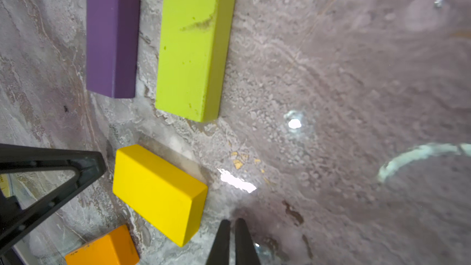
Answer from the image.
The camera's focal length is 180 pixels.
<question>Straight-line distance, the short yellow block near (x=160, y=191) to the orange block near (x=100, y=257)? No need to be exact. Answer in a sentence.</question>
<answer>The actual distance between the short yellow block near (x=160, y=191) and the orange block near (x=100, y=257) is close to 9 centimetres.</answer>
<question>How far is the short yellow block near (x=160, y=191) from me, looking through this camera? No need to be exact. Answer in a sentence.</question>
<answer>Along the camera's viewing axis, the short yellow block near (x=160, y=191) is 10 centimetres out.</answer>
<question>Estimate depth: the orange block near (x=100, y=257). No need to be exact. Answer in a sentence.</question>
<answer>In this image, the depth of the orange block near (x=100, y=257) is roughly 14 centimetres.</answer>
<question>Along its longest axis, how long is the short yellow block near (x=160, y=191)? No need to be exact. Answer in a sentence.</question>
<answer>The longest side of the short yellow block near (x=160, y=191) is approximately 6 centimetres.</answer>
